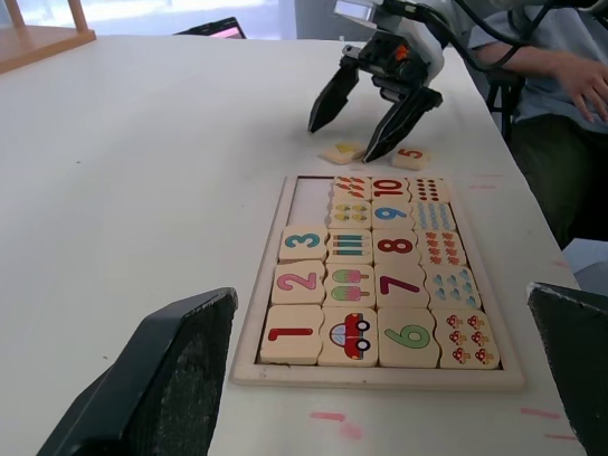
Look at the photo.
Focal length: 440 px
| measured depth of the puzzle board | 23 cm |
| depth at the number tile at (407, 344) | 21 cm |
